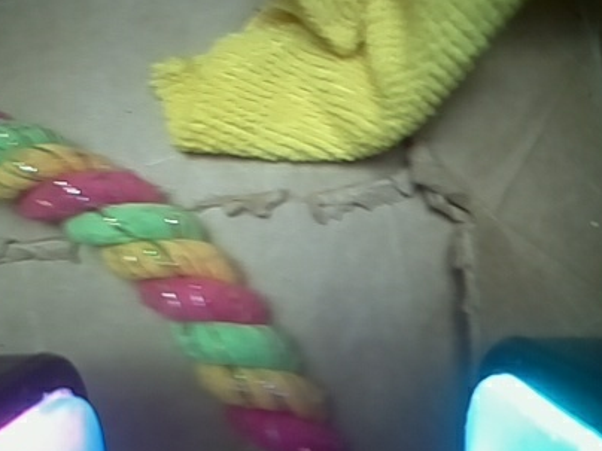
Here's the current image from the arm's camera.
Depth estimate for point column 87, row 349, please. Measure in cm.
around 10.4 cm
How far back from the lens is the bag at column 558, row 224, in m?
around 0.115 m
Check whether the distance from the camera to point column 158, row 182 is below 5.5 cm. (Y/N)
N
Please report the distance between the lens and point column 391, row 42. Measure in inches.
around 3.6 in
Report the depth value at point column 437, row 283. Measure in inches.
around 4.4 in
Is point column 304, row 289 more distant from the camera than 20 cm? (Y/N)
N
